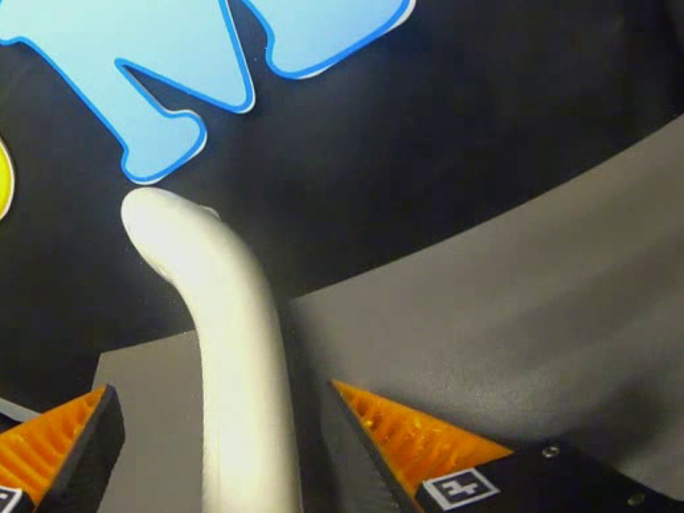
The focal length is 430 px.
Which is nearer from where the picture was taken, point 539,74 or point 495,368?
point 495,368

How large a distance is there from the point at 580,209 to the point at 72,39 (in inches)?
17.75

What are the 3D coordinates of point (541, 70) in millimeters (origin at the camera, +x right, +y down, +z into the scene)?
(223, -202, 379)

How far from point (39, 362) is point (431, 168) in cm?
70.7

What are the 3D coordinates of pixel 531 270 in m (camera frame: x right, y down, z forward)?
(0.086, 0.009, 0.182)

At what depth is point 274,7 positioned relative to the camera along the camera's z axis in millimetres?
322

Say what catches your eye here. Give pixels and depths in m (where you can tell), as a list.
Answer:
- black cloth wall [478, 58]: 0.368 m
- steamer handle [237, 402]

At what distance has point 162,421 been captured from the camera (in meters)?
0.223

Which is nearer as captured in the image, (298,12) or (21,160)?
(298,12)

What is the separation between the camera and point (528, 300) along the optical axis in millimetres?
175

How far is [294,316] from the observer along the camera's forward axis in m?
0.232

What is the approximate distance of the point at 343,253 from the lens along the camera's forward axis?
0.507 metres

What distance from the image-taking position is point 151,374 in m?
0.260

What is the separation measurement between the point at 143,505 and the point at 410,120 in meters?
0.419

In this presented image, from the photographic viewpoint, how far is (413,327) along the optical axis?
0.642ft

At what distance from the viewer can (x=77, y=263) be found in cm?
49.4

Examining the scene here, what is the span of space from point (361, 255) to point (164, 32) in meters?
0.350

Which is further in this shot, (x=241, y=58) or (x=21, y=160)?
(x=21, y=160)
